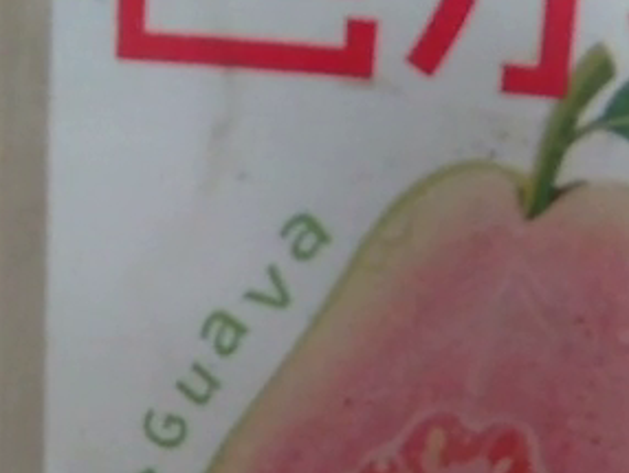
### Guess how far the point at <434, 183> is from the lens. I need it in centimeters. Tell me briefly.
The distance between the lens and the point at <434, 183> is 5.4 centimeters.

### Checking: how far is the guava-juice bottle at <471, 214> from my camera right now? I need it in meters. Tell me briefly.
From the viewpoint of this photo, the guava-juice bottle at <471, 214> is 0.054 meters away.

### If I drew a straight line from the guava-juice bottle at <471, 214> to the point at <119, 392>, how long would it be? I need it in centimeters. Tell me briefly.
The distance of the guava-juice bottle at <471, 214> from the point at <119, 392> is about 2.5 centimeters.

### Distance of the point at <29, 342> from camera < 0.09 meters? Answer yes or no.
yes

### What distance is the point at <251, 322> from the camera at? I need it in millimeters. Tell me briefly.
The camera is separated from the point at <251, 322> by 55 millimeters.

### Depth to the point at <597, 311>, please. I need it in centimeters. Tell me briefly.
Measured from the camera, the point at <597, 311> is 5.3 centimeters away.

